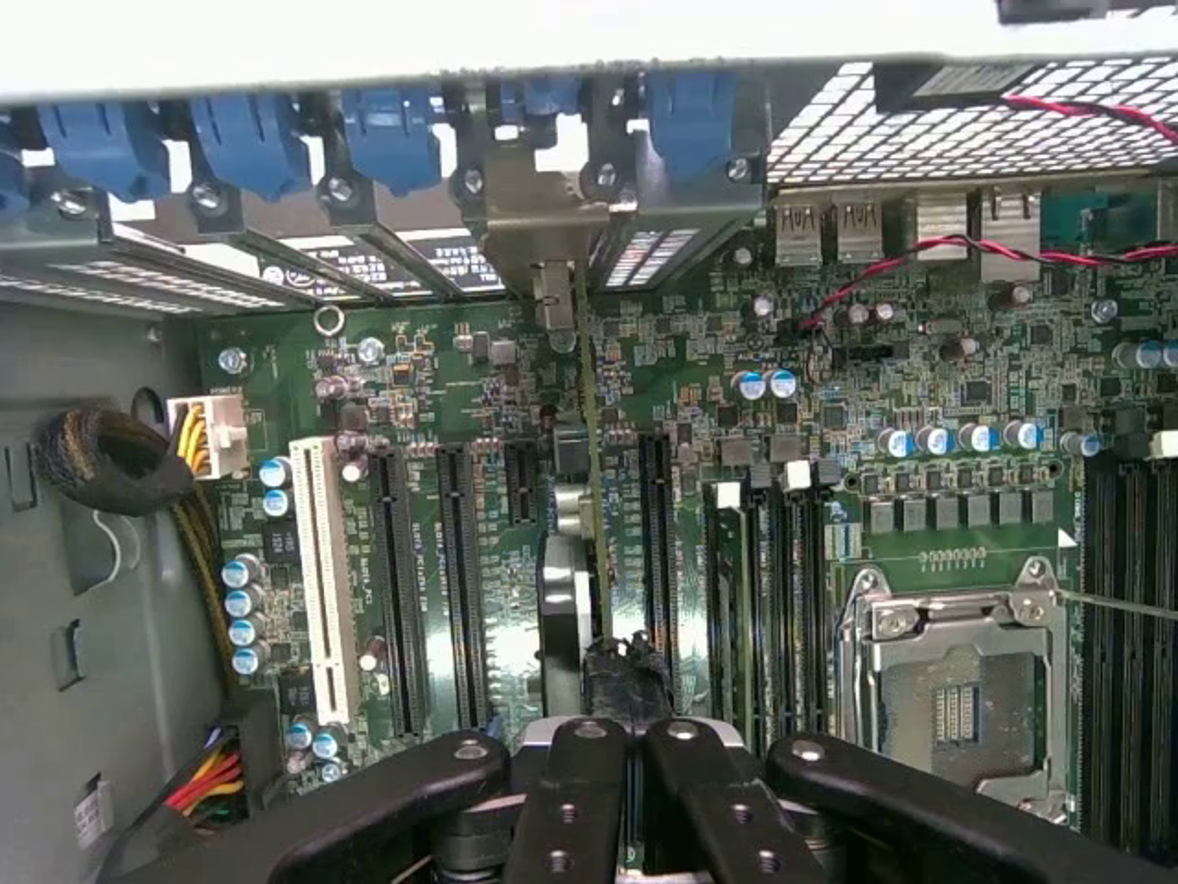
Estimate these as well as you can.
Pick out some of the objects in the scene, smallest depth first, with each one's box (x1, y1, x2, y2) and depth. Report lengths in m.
1. blue plastic clip: [191, 94, 311, 203]; 0.096 m
2. blue plastic clip: [39, 101, 169, 203]; 0.097 m
3. blue plastic clip: [646, 72, 736, 180]; 0.098 m
4. blue plastic clip: [342, 87, 442, 197]; 0.098 m
5. blue plastic clip: [523, 76, 580, 116]; 0.100 m
6. white power connector: [167, 394, 248, 481]; 0.202 m
7. white expansion slot: [289, 436, 361, 724]; 0.210 m
8. silver capacitor: [221, 552, 263, 589]; 0.217 m
9. silver capacitor: [223, 584, 263, 619]; 0.217 m
10. silver capacitor: [232, 641, 269, 676]; 0.219 m
11. black memory slot: [639, 433, 681, 709]; 0.220 m
12. black memory slot: [436, 446, 490, 727]; 0.220 m
13. black memory slot: [502, 440, 537, 525]; 0.221 m
14. silver capacitor: [1112, 341, 1163, 370]; 0.221 m
15. silver capacitor: [357, 635, 388, 672]; 0.224 m
16. silver capacitor: [311, 724, 348, 761]; 0.224 m
17. black memory slot: [370, 451, 429, 737]; 0.226 m
18. green motherboard: [199, 249, 1178, 821]; 0.229 m
19. black memory slot: [768, 483, 801, 737]; 0.230 m
20. black memory slot: [1080, 455, 1178, 860]; 0.241 m

